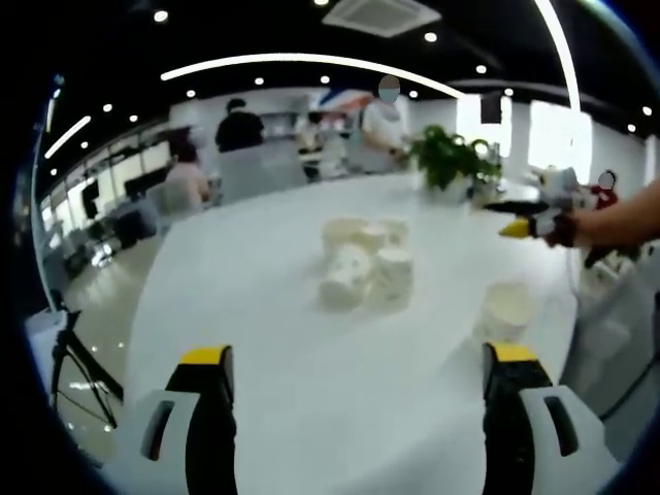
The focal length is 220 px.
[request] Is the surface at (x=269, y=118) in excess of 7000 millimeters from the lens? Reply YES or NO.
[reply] NO.
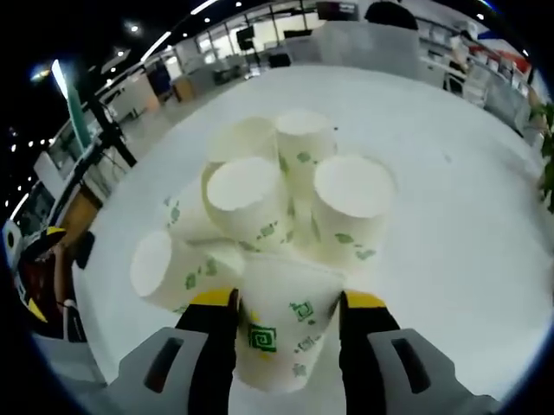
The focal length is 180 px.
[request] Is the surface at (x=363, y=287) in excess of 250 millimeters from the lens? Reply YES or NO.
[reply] NO.
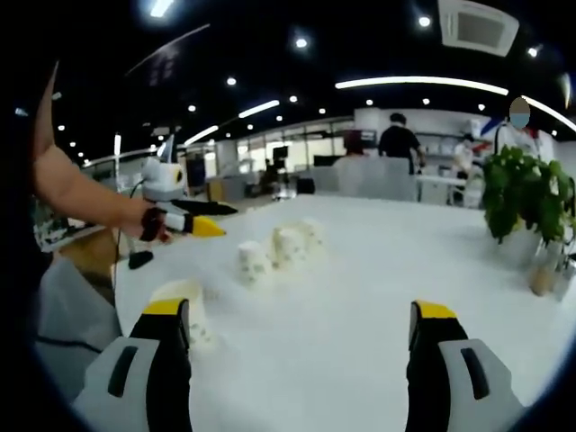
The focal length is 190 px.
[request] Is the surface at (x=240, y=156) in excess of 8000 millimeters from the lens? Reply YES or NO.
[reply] NO.
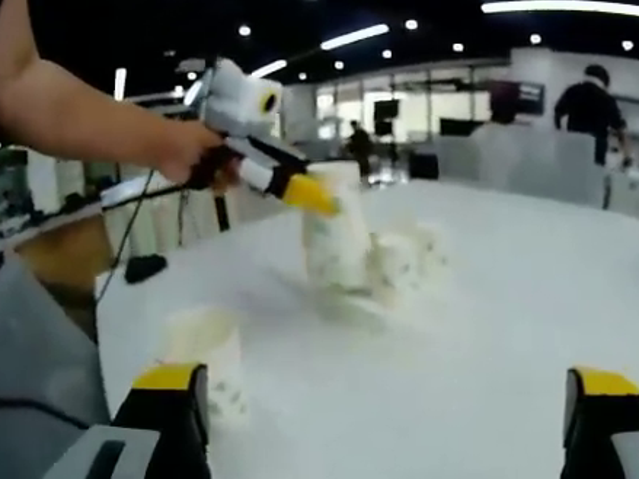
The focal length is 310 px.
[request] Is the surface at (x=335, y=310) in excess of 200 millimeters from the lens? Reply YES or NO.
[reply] YES.
